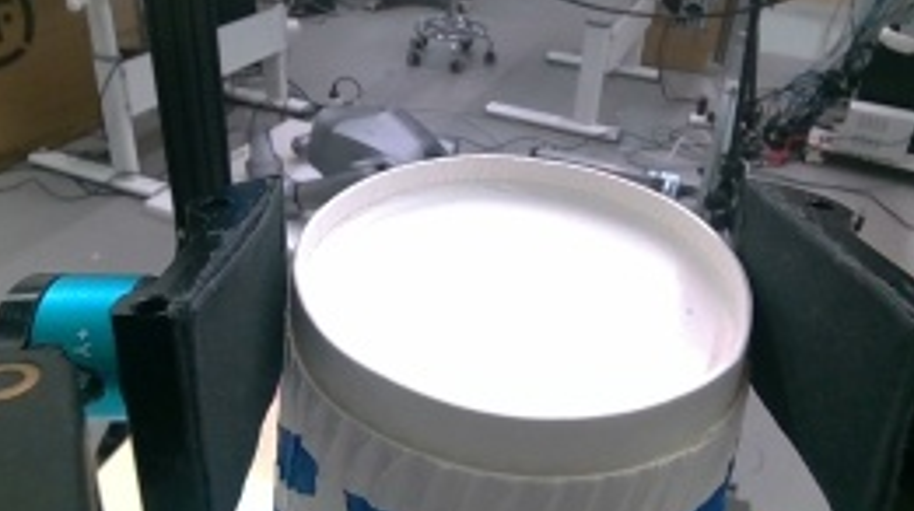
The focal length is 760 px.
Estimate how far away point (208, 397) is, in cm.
7.5
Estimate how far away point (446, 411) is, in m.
0.072
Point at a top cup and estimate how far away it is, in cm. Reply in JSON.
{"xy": [513, 400], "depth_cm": 7.7}
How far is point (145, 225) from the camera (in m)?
2.018
